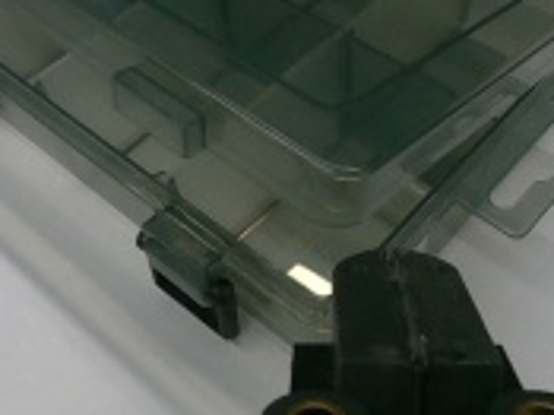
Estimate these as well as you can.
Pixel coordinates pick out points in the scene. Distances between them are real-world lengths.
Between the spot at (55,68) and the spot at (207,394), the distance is 9.0 centimetres.
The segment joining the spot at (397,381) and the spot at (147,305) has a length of 12.0 centimetres.
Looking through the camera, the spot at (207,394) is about 16.9 centimetres away.
